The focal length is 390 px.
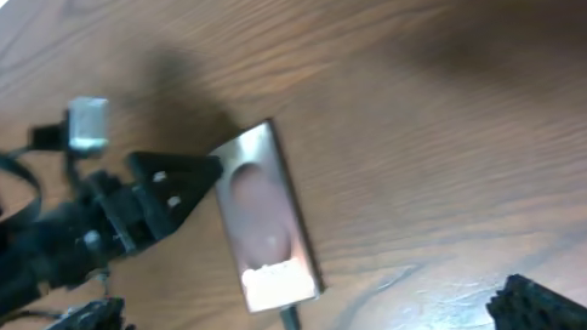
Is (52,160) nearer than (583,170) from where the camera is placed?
No

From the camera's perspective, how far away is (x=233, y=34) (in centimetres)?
40.4

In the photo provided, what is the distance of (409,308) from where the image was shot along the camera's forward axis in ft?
0.96

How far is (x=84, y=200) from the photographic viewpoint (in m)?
0.29

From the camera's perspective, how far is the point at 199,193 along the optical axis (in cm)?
31.4

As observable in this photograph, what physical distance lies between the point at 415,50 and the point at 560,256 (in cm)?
18.0

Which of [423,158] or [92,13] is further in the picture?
[92,13]

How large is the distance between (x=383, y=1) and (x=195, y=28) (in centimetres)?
20.6

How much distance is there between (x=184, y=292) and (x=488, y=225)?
0.29m

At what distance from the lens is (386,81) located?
32.1cm

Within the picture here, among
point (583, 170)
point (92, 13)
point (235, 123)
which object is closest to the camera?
point (583, 170)

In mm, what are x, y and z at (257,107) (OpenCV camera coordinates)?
(-34, -55, 379)

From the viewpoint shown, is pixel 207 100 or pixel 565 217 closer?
pixel 565 217

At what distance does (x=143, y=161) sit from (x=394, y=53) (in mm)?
212

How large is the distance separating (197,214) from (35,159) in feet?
1.02

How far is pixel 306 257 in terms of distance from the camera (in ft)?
1.10

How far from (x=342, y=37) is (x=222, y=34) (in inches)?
5.31

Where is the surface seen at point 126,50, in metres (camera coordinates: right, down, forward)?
(-0.201, -0.138, 0.482)

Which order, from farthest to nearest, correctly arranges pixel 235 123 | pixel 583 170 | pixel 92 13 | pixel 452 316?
pixel 92 13
pixel 235 123
pixel 452 316
pixel 583 170

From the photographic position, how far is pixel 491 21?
0.941ft

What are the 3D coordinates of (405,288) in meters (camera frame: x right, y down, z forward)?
(0.086, 0.094, 0.296)

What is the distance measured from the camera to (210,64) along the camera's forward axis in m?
0.41

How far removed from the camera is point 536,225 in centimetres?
25.9
